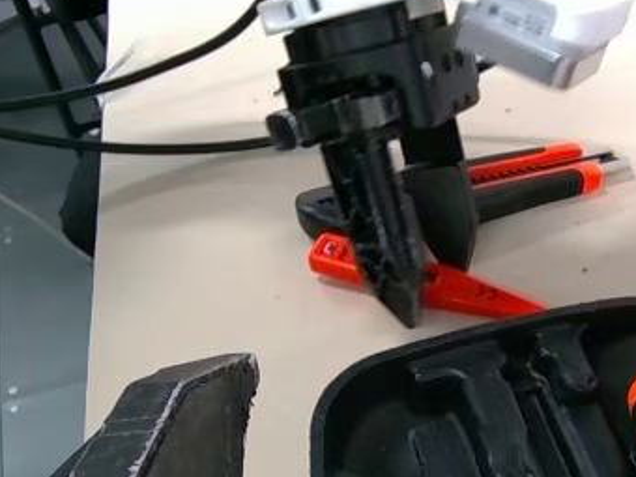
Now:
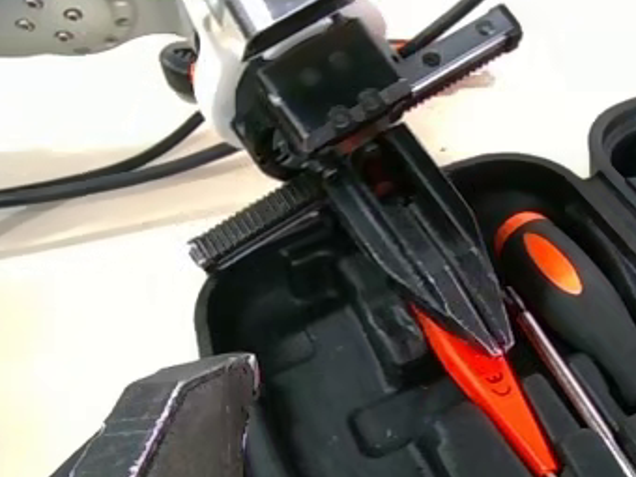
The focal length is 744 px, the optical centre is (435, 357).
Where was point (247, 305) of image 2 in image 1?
[364, 413]
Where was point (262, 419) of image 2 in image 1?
out of view
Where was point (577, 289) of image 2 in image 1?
out of view
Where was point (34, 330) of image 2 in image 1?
hidden
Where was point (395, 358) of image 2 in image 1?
out of view
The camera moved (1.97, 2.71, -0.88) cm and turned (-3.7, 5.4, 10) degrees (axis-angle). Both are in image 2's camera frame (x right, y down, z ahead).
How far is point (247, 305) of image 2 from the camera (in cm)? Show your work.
Same point in image 1: (364, 413)
Lens distortion: small
Corrected for the turn = (364, 413) rotated by (3.7, -5.4, -10) degrees = (300, 383)
Shift in y = 383 − 305 = 78 px
Pixels from centre = 383 − 357 = 26 px
Depth = (focal length × move down − pixels from centre × move ahead) ÷ shift = (744 × 2.71 − 26 × (-0.88)) ÷ 78 = (2016.24 − (-22.88)) ÷ 78 = 2039.12 ÷ 78 = 26.1 cm
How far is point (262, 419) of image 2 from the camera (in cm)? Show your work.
Same point in image 1: out of view, so can't triangulate
Estimated depth ≈ 22.3 cm
